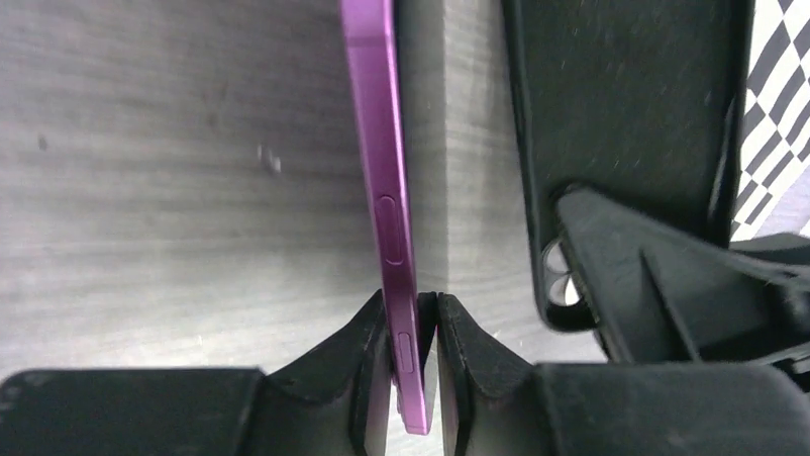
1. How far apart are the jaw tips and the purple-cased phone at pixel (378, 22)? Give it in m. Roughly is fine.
Approximately 0.10 metres.
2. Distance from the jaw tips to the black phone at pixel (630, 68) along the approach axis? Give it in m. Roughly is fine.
Roughly 0.07 metres.
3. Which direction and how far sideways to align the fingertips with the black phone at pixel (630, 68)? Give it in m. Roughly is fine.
Probably 0.08 metres right.
